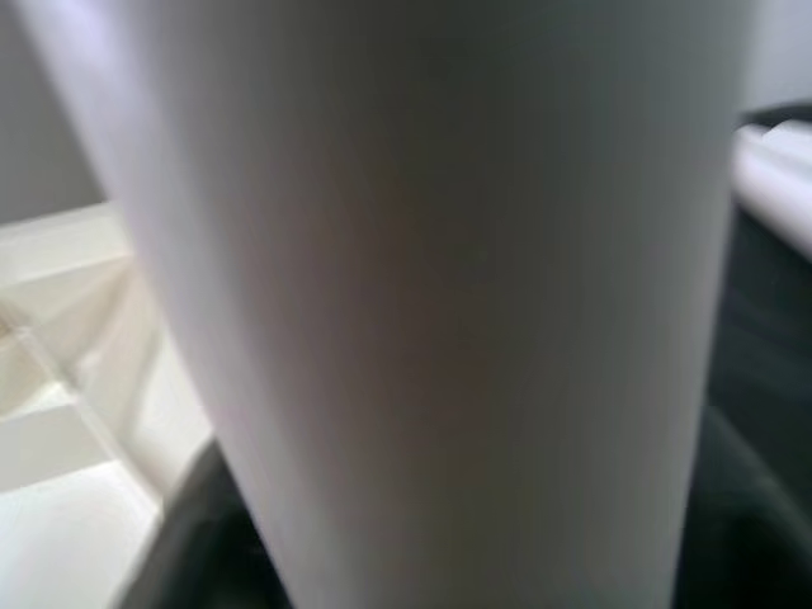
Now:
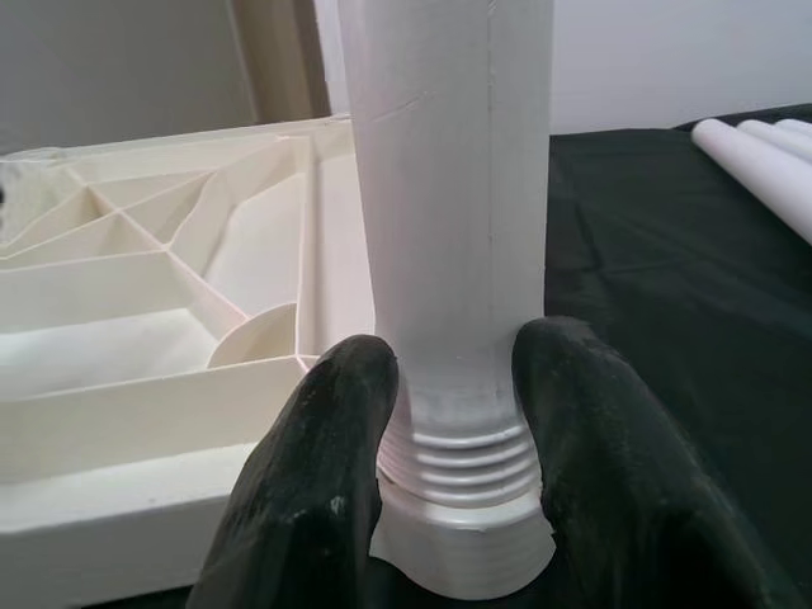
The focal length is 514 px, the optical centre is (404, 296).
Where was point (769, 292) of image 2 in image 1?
out of view
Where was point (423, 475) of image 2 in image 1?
out of view
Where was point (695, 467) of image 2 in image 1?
on the gripper
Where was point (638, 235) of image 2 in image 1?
hidden
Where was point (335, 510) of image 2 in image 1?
on the gripper
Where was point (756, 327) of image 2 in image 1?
out of view
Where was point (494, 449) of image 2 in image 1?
out of view
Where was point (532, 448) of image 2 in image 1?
out of view
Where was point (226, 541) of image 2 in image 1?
on the gripper
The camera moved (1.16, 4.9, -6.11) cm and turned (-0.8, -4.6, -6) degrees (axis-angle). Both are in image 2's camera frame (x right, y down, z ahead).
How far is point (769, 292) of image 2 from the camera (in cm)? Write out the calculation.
In image 1: out of view, so can't triangulate
Depth ~ 26.1 cm
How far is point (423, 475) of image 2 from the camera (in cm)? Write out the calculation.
In image 1: out of view, so can't triangulate
Depth ~ 11.0 cm
